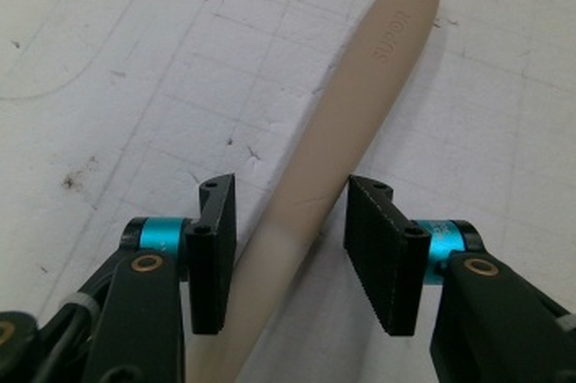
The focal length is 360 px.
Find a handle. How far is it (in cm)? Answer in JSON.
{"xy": [336, 131], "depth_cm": 9.7}
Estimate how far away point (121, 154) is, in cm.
11.6
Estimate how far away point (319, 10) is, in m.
0.14
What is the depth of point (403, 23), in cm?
12.0
